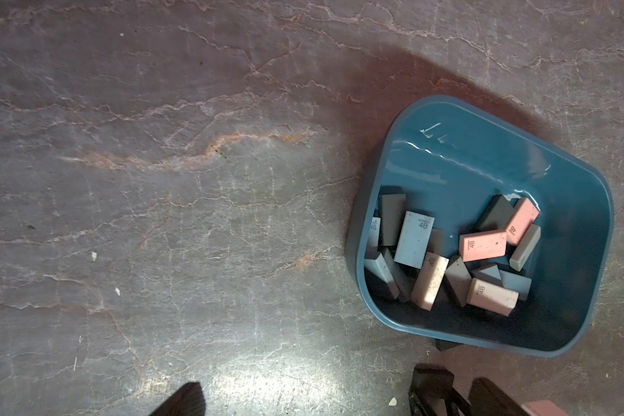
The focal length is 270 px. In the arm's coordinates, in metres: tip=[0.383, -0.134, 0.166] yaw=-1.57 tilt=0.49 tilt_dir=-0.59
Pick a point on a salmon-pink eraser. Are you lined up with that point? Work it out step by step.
Salmon-pink eraser: at (481, 245)
Where the gripper would land: (287, 288)
Error right in the image ~ 0.192 m
Error up in the image ~ 0.032 m
Image right, in the arm's axes = (cos(yaw), sin(yaw)) = (cos(-1.57), sin(-1.57)) = (0.001, -1.000)
Image up, in the arm's axes = (-sin(yaw), cos(yaw)) = (1.000, 0.001)
Move = error right * image right + error up * image up = 0.192 * (0.001, -1.000) + 0.032 * (1.000, 0.001) = (0.032, -0.192) m
New position = tip + move = (0.383, -0.134) + (0.032, -0.192) = (0.415, -0.326) m
Distance to move = sqrt(0.032**2 + (-0.192)**2) = 0.195 m
Lined up (within 0.02 m)? 0.195 >= 0.02, so no
